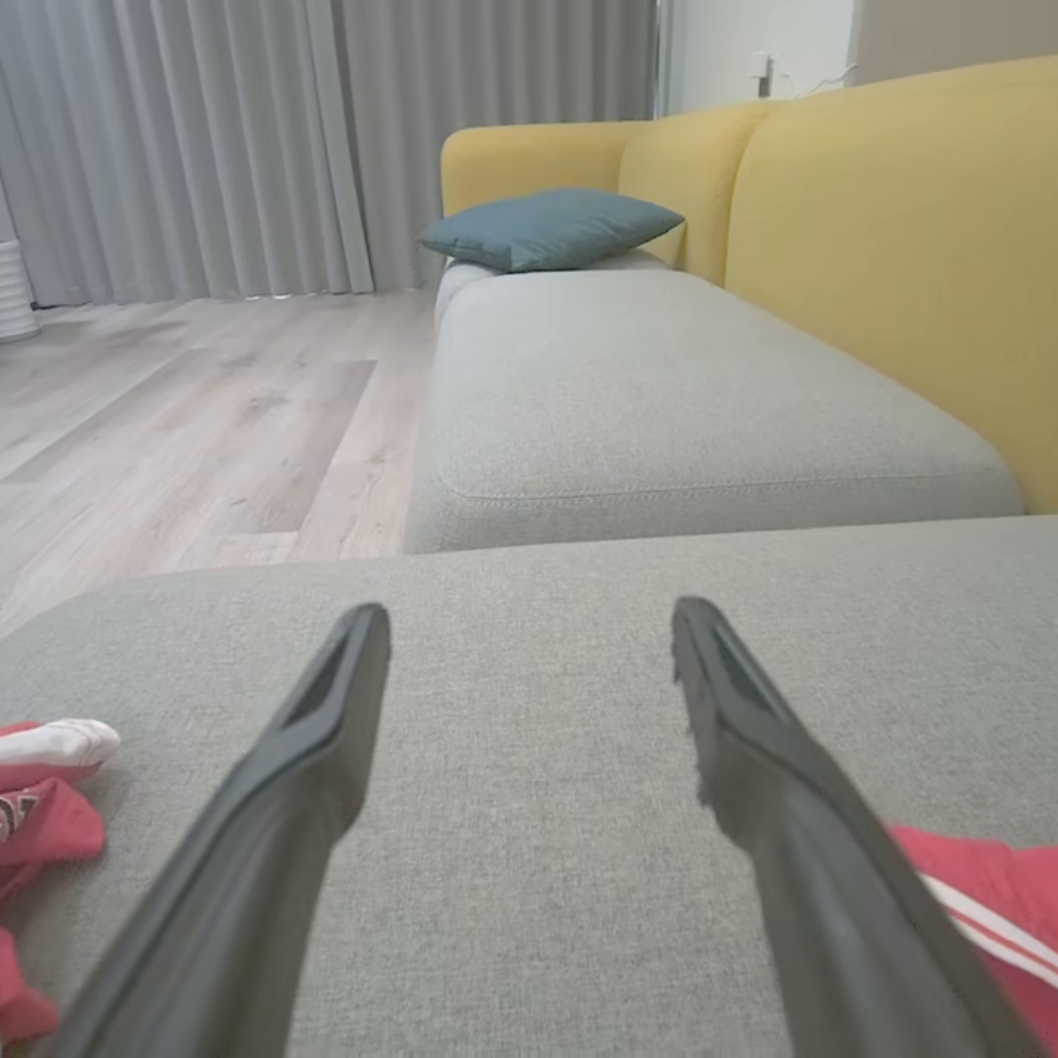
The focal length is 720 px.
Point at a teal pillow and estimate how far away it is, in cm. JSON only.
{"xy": [557, 229], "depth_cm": 159.5}
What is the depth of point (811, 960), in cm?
6.2
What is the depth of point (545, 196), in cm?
178.5
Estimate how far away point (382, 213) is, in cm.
345.1
